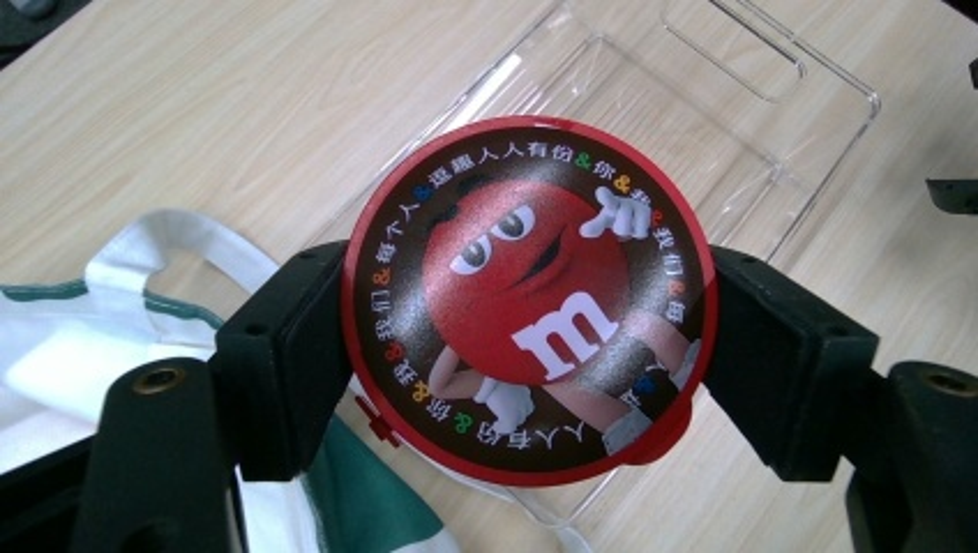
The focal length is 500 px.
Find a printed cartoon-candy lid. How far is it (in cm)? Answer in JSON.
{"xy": [531, 291], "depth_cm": 7.4}
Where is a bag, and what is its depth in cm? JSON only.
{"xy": [86, 328], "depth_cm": 23.4}
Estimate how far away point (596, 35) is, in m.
0.34
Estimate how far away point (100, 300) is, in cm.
21.1
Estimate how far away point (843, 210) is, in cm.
31.6
